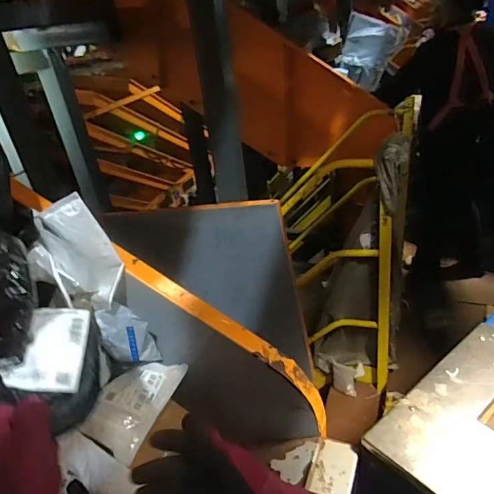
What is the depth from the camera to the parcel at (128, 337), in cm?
67.4
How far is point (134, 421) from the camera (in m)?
0.670
